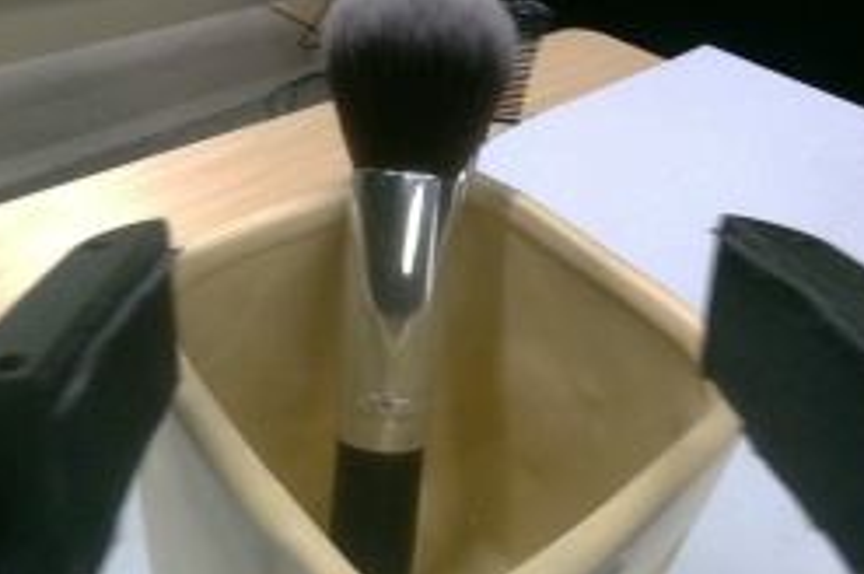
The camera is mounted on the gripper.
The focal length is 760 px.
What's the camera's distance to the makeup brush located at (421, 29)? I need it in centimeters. 12.8 cm
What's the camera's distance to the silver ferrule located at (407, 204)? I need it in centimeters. 13.2 cm
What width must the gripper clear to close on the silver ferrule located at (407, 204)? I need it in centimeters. 1.7 cm
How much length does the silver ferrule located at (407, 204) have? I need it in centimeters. 5.0 cm
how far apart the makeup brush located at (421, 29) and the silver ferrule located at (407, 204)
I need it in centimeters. 3.0 cm
